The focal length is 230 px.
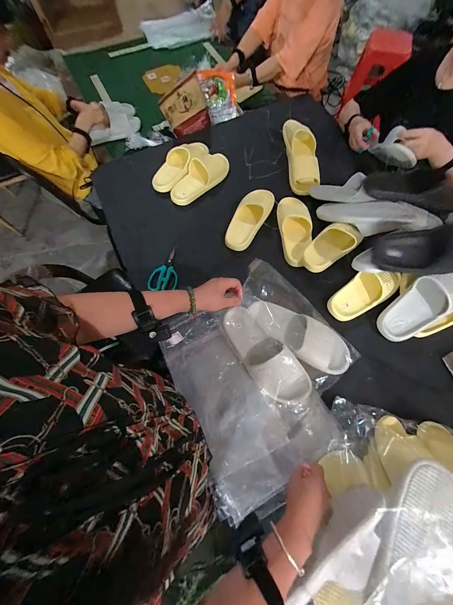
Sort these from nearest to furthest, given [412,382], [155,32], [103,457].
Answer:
[103,457], [412,382], [155,32]

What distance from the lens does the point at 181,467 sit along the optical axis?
30.7cm

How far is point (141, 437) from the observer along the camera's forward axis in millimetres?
258

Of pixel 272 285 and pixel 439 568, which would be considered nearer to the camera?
pixel 439 568

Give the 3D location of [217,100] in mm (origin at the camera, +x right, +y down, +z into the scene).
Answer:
(-31, -812, 940)

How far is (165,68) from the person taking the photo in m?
1.306

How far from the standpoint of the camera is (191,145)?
0.876 metres

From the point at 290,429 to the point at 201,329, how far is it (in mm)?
332

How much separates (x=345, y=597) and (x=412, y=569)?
6.15 inches

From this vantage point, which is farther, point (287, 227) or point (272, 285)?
point (287, 227)

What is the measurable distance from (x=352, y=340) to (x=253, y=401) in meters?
0.315

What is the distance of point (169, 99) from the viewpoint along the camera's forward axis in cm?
83.2

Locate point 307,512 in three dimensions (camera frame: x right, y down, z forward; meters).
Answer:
(0.133, 0.337, 0.369)

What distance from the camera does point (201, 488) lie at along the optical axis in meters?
0.364

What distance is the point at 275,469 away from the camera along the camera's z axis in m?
0.513

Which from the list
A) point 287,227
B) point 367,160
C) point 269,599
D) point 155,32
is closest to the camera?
point 269,599

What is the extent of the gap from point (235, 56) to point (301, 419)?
161.1 cm

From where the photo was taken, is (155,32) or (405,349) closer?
(405,349)

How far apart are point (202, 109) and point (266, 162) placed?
1.129ft

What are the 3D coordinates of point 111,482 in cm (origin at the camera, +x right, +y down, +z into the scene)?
(-9.9, 15.7, 20.8)

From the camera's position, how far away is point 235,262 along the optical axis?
28.90 inches

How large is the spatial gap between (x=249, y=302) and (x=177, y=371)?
0.876 ft

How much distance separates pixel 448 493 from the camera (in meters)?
0.368
